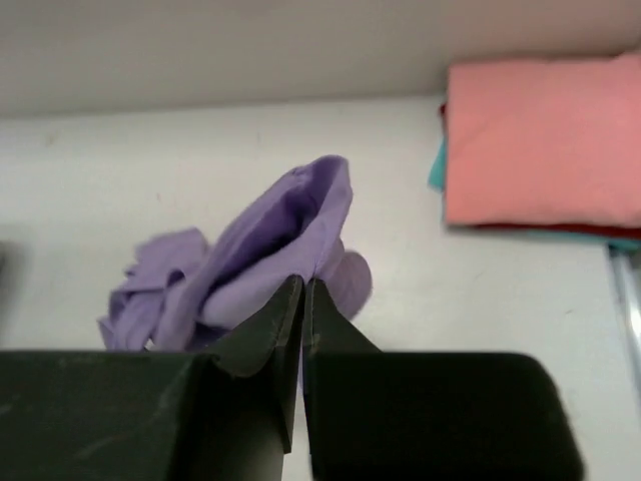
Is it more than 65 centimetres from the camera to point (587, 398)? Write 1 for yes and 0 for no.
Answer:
0
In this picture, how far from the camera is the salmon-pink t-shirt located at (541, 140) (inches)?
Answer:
18.1 inches from the camera.
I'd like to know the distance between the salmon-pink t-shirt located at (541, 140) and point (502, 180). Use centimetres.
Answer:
It comes to 6.7 centimetres.
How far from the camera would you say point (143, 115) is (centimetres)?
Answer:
It's 67.4 centimetres away.
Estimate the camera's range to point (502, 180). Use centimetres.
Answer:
That's 45.8 centimetres.
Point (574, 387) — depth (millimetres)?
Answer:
About 405 millimetres from the camera.
